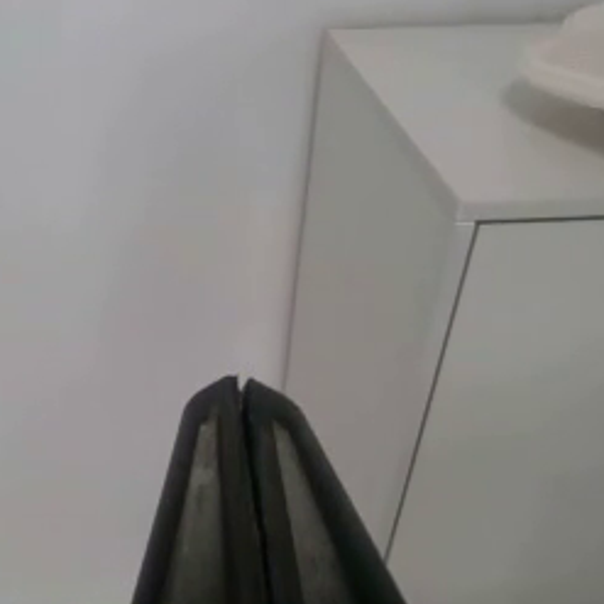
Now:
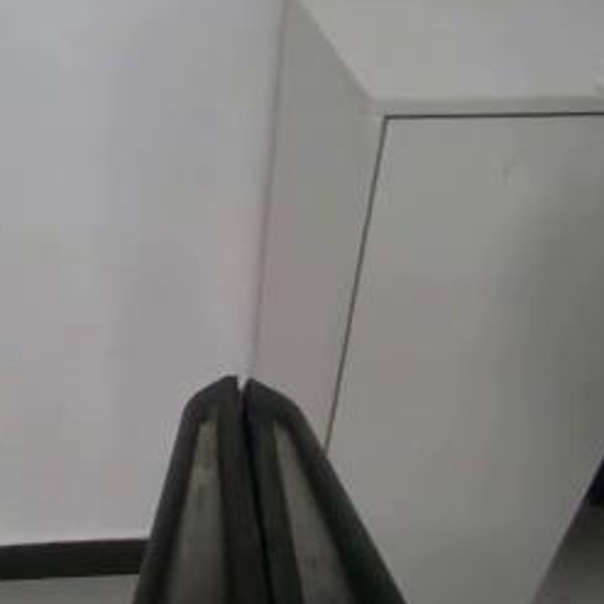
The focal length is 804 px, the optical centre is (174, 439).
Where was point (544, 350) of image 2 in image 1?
out of view
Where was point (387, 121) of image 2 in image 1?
[479, 226]
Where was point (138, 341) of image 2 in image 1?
[148, 419]
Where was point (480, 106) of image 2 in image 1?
[599, 205]
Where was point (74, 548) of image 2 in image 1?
out of view
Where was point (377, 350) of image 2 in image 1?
[448, 482]
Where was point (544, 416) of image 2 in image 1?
out of view
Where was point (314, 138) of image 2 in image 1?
[364, 217]
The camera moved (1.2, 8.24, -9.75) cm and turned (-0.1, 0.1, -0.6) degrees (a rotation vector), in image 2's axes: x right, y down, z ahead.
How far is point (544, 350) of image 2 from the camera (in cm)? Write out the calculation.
In image 1: out of view, so can't triangulate
Depth ≈ 55.2 cm
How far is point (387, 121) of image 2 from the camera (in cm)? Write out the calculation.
In image 1: (479, 226)
Lens distortion: small
Corrected for the turn = (479, 226) rotated by (0.1, -0.1, 0.6) degrees = (480, 228)
Parallax in y = 228 − 121 = 107 px
Pixels from centre = 228 − 439 = -211 px
Depth = (focal length × move down − pixels from centre × move ahead) ÷ parallax = (804 × 8.24 − (-211) × (-9.75)) ÷ 107 = (6624.96 − 2057.25) ÷ 107 = 4567.71 ÷ 107 = 42.7 cm
